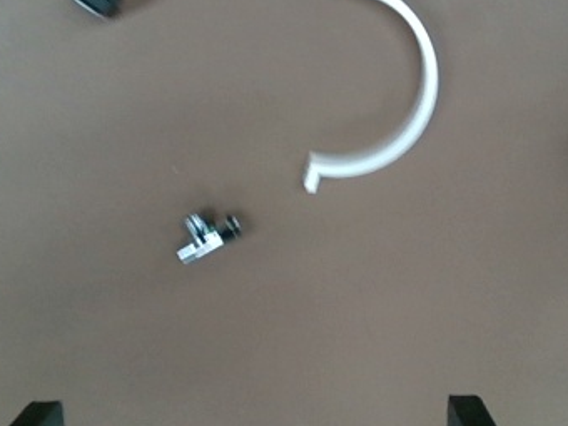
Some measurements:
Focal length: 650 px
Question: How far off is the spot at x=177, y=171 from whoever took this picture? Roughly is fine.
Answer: 57 centimeters

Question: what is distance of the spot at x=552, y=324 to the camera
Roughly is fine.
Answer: 61 centimeters

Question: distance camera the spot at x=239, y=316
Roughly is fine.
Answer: 62 centimeters

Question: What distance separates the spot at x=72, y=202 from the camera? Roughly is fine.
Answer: 58 centimeters

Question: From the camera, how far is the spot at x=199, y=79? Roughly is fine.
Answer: 54 centimeters

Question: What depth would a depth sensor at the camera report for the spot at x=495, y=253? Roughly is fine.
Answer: 59 centimeters

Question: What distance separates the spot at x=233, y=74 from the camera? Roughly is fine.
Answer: 53 centimeters

